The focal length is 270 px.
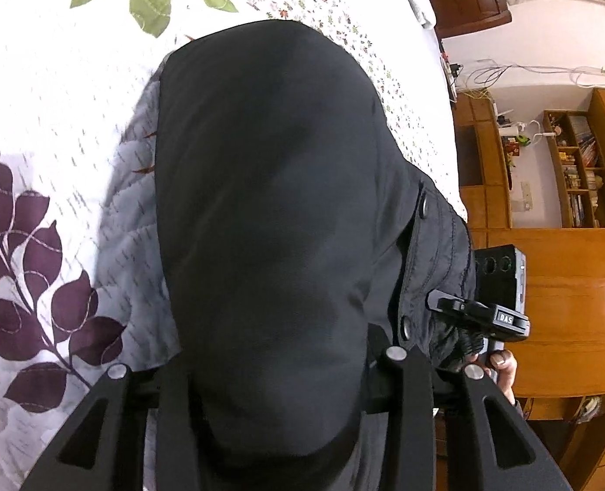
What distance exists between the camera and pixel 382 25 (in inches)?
13.07

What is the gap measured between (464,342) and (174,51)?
0.991 ft

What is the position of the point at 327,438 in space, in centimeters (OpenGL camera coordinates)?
(0.8, -5.8, -6.5)

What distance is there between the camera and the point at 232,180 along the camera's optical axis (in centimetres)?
7.7

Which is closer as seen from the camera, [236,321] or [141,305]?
[236,321]

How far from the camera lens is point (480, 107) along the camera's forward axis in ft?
5.399

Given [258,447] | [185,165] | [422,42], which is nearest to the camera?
[258,447]

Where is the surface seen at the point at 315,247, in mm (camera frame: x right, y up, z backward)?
(4, -1, -76)

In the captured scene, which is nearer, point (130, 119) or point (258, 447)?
point (258, 447)

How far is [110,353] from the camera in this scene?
0.085m

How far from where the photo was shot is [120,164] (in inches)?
3.44

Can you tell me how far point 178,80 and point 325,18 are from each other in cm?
21.7

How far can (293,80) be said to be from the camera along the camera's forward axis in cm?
7.8

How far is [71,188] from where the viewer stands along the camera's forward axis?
6.8cm

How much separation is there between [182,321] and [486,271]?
298mm

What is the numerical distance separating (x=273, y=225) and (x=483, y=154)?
2.204 m

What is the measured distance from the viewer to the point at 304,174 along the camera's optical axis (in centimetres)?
7.7

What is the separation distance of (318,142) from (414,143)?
1.262 feet

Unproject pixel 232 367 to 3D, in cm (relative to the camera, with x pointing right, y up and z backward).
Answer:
(-1.9, -3.4, -6.7)

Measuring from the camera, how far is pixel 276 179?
7.5 cm

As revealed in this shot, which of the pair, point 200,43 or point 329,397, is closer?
point 329,397

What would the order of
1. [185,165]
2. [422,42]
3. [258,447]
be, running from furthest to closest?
[422,42] → [185,165] → [258,447]

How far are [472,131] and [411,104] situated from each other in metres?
1.885
